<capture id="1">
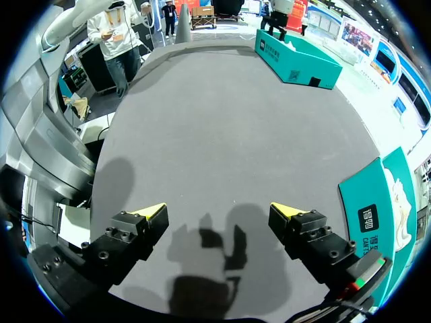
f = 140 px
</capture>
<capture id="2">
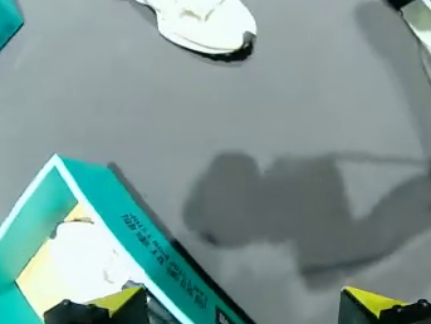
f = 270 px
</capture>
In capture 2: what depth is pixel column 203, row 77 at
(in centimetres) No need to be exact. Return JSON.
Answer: {"estimate_cm": 38}
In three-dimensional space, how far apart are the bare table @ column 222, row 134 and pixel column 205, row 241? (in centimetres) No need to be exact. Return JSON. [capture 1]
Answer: {"estimate_cm": 23}
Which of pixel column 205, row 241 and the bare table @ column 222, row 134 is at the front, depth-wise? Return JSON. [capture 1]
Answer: {"estimate": "pixel column 205, row 241"}
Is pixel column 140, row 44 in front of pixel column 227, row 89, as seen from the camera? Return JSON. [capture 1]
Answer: {"estimate": false}
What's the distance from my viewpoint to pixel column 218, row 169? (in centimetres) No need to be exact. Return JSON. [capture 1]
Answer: {"estimate_cm": 29}
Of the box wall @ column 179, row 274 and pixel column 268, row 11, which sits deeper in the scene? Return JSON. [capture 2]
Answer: {"estimate": "pixel column 268, row 11"}
